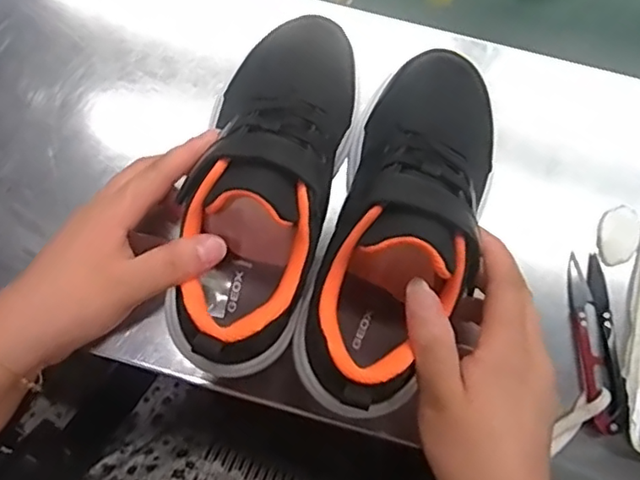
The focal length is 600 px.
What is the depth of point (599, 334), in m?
0.349
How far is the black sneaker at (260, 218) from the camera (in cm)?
32.8
